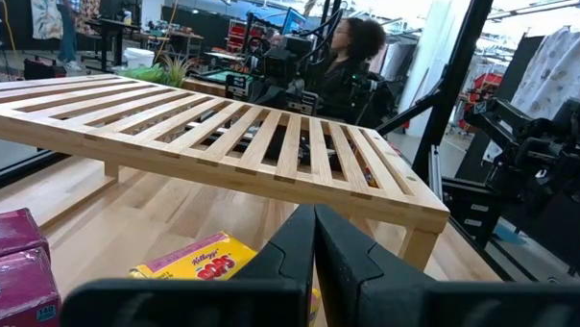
Between pixel (561, 35) and pixel (223, 271), the one that lies farther from the camera is pixel (561, 35).
In the comparison between pixel (178, 189) and pixel (567, 20), the closer to the camera is pixel (178, 189).
Pixel (567, 20) and pixel (178, 189) sit about 4.69 meters from each other.
From the camera's viewpoint, the closer of pixel (116, 51) and pixel (534, 247) is pixel (534, 247).
Seen from the camera, pixel (570, 13) lies at a depth of 3.43 meters.
From pixel (534, 247) to pixel (570, 13) it is 2.87 meters.
Pixel (561, 35) lies at a distance from pixel (223, 271) of about 3.35 meters.
